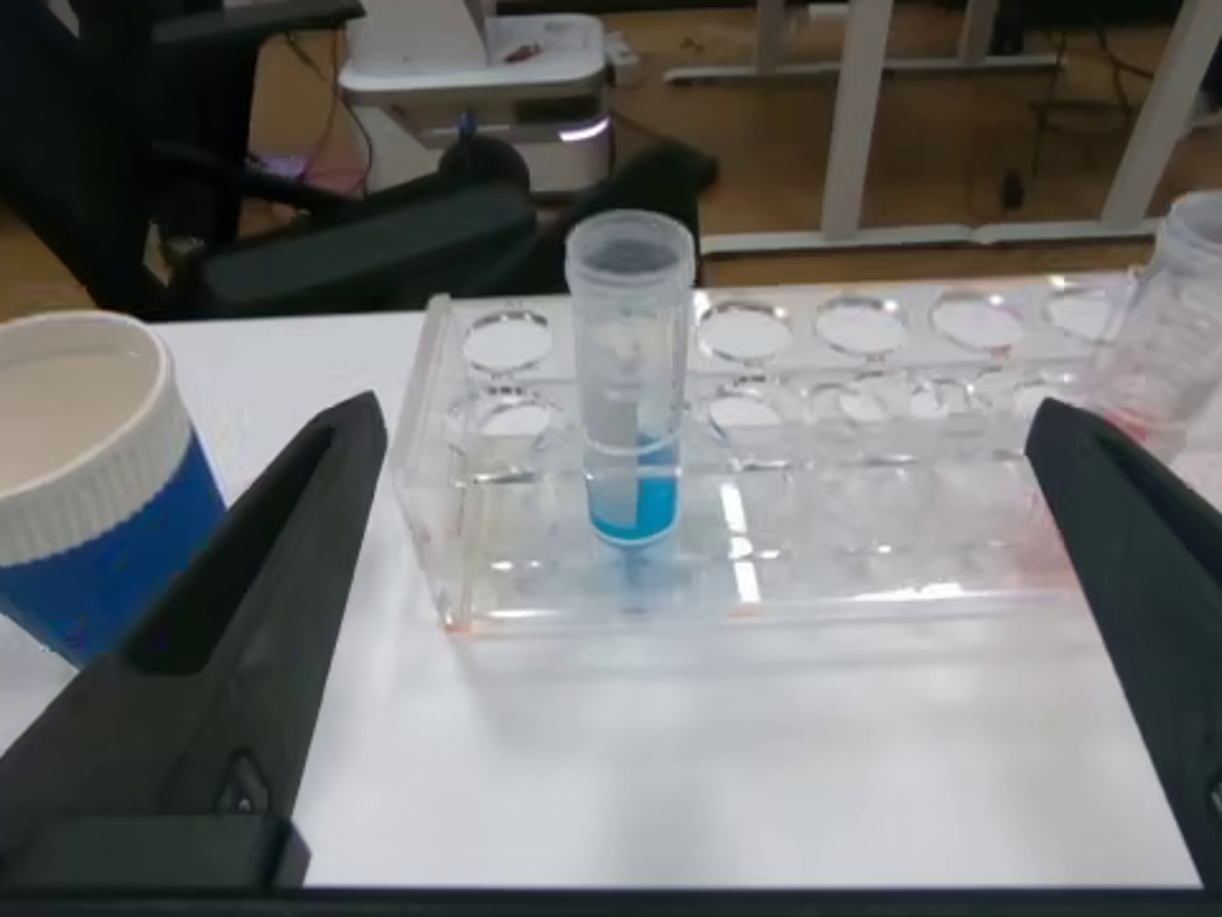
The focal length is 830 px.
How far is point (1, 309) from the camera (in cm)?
167.0
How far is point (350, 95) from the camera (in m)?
1.709
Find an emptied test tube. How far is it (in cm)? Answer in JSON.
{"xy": [632, 250], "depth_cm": 19.4}
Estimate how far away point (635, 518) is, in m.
0.240
